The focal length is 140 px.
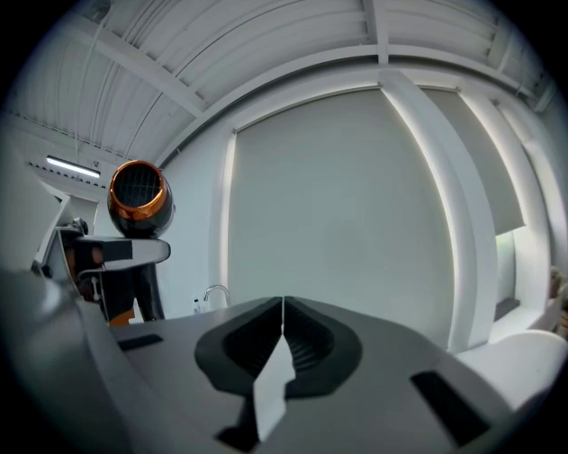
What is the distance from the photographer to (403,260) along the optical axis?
56.2 cm

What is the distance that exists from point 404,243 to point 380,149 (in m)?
0.59

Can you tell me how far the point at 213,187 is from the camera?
96.9 centimetres

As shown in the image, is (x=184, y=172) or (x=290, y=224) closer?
(x=290, y=224)

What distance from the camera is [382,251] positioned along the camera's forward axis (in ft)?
2.01

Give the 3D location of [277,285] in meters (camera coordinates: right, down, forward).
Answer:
(-0.039, 0.357, 0.790)

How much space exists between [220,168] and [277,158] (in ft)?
1.64

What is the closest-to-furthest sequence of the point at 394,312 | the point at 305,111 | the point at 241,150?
the point at 394,312 → the point at 305,111 → the point at 241,150

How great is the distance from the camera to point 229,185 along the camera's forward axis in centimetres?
108.6

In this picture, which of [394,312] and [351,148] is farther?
[351,148]

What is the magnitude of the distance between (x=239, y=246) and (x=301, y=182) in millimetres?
610

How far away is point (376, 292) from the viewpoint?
58.8 centimetres

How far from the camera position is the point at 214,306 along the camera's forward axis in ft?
2.65

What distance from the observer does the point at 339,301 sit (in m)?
0.65

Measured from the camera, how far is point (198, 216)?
3.151 ft

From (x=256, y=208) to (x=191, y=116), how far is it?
1.33 metres

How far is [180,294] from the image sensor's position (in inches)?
36.57

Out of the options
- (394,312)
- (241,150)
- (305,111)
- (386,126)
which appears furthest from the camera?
(241,150)

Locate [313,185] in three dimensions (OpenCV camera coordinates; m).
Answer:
(0.185, -0.258, 0.814)

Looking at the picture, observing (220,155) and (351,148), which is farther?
(220,155)

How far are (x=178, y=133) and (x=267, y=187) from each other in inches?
54.58

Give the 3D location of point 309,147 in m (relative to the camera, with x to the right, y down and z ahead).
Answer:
(0.178, -0.561, 0.874)

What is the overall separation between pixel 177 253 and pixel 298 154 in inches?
50.57
